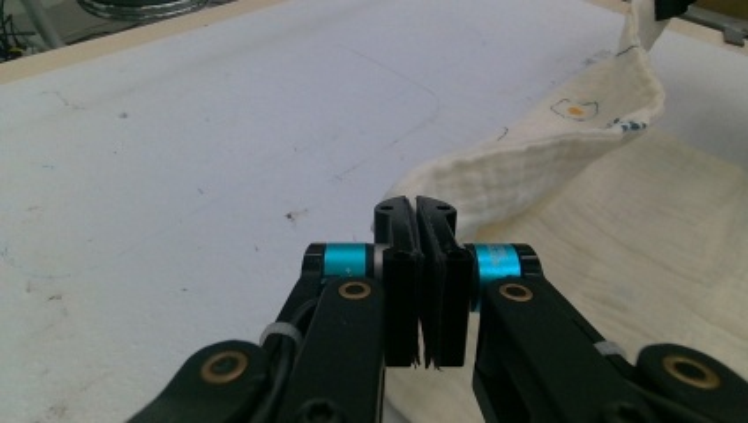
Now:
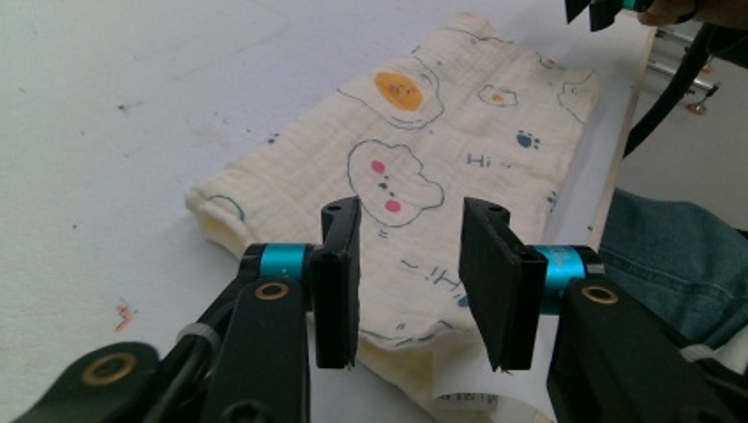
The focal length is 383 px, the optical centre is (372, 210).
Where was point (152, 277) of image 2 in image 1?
out of view
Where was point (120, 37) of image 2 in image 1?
[281, 124]
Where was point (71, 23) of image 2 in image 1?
[237, 108]
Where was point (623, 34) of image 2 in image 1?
out of view
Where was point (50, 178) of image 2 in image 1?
[232, 310]
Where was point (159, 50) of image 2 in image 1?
[317, 140]
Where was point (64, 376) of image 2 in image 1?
on the gripper
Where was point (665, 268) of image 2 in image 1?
out of view
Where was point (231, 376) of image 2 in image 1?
on the gripper
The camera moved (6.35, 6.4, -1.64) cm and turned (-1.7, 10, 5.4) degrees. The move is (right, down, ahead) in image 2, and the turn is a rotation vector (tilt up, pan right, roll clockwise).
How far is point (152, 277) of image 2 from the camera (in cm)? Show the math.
Match in image 1: out of view, so can't triangulate
Depth ≈ 15.4 cm
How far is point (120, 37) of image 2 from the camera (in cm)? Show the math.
Match in image 1: (281, 124)
Lens distortion: small
Corrected for the turn = (281, 124) rotated by (1.7, -10, -5.4) degrees = (197, 119)
Parallax in y = 119 - 37 = 82 px
Pixels from centre = 119 - 210 = -91 px
Depth = (focal length · move down - pixels from centre · move ahead) / parallax = (383 · 6.4 - (-91) · (-1.64)) / 82 = (2451.2 - 149.24) / 82 = 2301.96 / 82 = 28.1 cm
